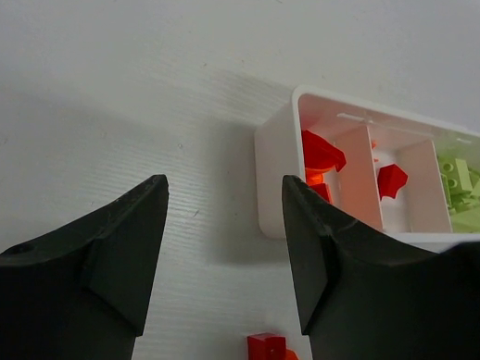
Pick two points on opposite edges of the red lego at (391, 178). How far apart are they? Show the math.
True span ~ 2.9 cm
Edges: (391, 165), (393, 197)
Apparent span = sqrt((393 - 391)**2 + (197 - 165)**2) = 32 px
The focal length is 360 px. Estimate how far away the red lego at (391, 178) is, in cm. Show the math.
Depth = focal length * true span / apparent span = 360 * 2.9 / 32 = 32.6 cm
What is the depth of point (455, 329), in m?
0.039
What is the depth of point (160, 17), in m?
0.262
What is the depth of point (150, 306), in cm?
20.2
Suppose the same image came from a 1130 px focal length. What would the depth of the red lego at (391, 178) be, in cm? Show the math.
Depth = focal length * true span / apparent span = 1130 * 2.9 / 32 = 102.4 cm
